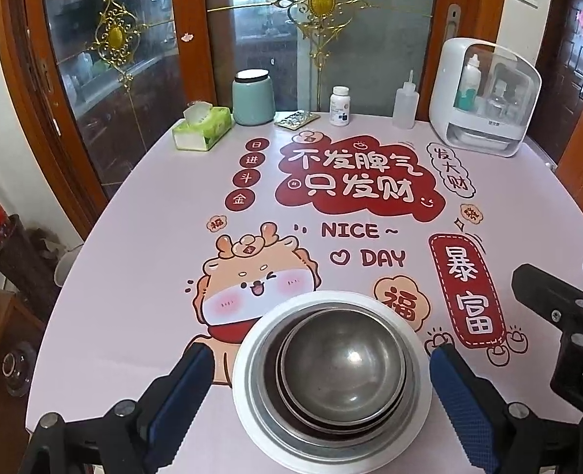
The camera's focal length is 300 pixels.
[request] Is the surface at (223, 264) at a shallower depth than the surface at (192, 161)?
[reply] Yes.
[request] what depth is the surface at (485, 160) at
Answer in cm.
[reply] 64.5
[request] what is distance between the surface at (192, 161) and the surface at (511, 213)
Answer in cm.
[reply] 70.8
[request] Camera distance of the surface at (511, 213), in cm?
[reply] 50.4
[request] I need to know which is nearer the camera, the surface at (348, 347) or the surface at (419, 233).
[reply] surface at (348, 347)
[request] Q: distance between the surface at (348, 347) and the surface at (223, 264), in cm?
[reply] 24.3
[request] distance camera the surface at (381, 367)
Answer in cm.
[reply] 24.6
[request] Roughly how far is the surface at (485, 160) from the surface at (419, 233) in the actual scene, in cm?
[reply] 39.1
